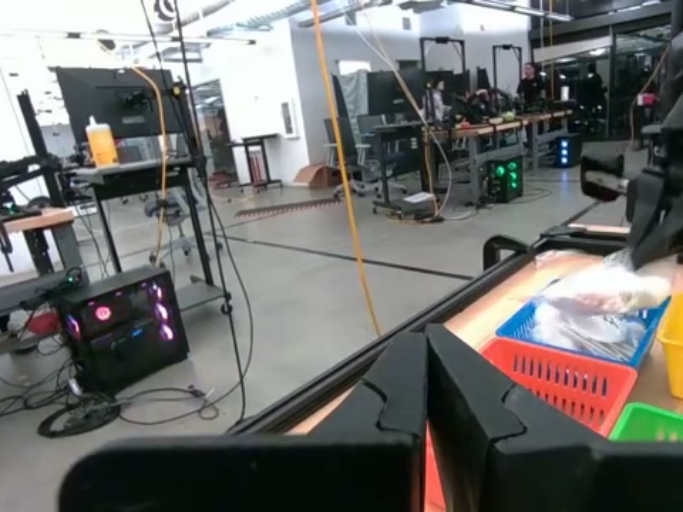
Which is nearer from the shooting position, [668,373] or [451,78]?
[668,373]

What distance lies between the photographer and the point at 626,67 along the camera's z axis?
5.061 metres

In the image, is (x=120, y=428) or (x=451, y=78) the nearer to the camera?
(x=120, y=428)

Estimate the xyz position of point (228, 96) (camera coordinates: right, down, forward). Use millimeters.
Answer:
(-1421, -2036, 6011)

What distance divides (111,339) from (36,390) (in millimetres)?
529

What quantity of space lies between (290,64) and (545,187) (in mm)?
3508

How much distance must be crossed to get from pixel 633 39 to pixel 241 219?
16.184 ft

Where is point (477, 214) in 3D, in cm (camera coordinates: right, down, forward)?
(124.4, -38.2, 411.8)

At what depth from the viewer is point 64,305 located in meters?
2.200

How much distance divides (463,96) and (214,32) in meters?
3.125

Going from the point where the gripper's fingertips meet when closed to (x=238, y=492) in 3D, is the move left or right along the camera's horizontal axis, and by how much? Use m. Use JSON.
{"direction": "left", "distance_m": 0.028}

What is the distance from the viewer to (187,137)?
2477 mm

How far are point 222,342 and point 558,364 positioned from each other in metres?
2.429

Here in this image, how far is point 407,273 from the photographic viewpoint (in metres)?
3.011

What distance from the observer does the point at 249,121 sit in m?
6.104

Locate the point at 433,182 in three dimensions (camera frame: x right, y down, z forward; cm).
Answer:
(102.0, -80.5, 502.2)

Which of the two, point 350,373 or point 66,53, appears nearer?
point 350,373

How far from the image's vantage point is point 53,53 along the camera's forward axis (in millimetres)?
4425

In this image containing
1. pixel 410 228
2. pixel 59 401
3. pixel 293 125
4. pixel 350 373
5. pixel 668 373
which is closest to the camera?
pixel 668 373

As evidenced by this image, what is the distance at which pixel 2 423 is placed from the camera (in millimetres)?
2176

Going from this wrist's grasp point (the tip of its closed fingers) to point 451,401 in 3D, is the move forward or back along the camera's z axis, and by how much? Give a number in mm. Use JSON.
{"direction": "back", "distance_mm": 31}

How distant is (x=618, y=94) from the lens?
16.906ft

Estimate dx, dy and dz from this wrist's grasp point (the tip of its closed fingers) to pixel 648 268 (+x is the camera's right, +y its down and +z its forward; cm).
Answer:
(23.1, -1.1, 24.6)

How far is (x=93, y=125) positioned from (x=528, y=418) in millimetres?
2682

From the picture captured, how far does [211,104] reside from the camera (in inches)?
237.22

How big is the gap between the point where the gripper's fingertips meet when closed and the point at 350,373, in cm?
36.3

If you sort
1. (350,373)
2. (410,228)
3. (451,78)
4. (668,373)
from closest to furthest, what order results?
(668,373) < (350,373) < (410,228) < (451,78)
